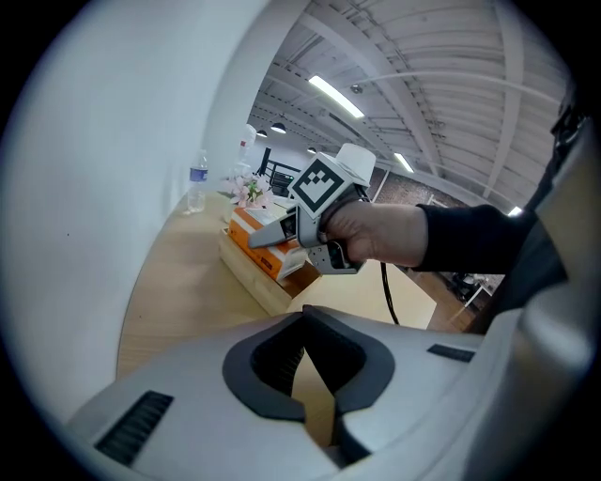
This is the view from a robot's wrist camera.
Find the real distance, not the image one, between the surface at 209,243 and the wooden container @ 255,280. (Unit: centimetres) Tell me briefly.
Looks like 20.6 centimeters.
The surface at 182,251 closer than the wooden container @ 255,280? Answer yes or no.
No
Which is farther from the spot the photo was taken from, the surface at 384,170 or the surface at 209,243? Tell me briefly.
The farther one is the surface at 384,170.
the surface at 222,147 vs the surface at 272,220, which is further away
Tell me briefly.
Farther: the surface at 222,147
